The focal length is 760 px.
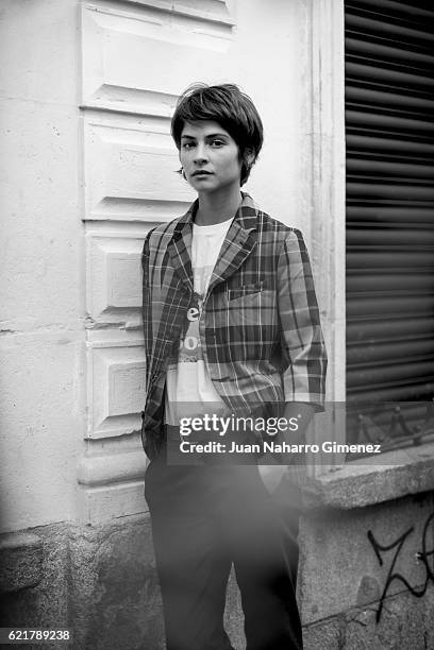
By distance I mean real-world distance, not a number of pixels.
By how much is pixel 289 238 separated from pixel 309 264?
11 cm

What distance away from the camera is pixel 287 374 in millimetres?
2494

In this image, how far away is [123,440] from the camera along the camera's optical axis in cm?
306

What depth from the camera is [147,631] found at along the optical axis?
311 centimetres

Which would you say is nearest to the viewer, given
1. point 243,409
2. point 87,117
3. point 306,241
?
point 243,409

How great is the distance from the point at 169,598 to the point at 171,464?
45cm

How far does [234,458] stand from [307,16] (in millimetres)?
2115

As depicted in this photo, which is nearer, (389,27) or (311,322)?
(311,322)

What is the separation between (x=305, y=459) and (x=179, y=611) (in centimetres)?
120

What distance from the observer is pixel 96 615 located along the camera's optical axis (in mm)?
2971

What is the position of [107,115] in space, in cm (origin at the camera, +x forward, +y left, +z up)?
(295, 42, 82)

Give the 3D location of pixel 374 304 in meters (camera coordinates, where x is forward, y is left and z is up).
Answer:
(3.89, -0.81, 0.11)

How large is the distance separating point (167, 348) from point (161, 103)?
3.64 ft

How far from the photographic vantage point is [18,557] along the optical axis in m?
2.85

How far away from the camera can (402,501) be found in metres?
3.83

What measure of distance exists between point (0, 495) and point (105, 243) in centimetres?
103

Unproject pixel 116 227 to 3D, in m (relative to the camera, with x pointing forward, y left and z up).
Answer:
(3.00, 0.40, 0.38)

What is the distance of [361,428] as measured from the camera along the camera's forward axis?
385 cm

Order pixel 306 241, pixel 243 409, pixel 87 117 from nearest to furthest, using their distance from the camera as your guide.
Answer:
1. pixel 243 409
2. pixel 87 117
3. pixel 306 241

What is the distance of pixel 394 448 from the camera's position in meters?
3.92

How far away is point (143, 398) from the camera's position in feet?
10.1

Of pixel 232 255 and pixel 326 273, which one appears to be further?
pixel 326 273

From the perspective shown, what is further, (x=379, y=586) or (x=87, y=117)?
(x=379, y=586)
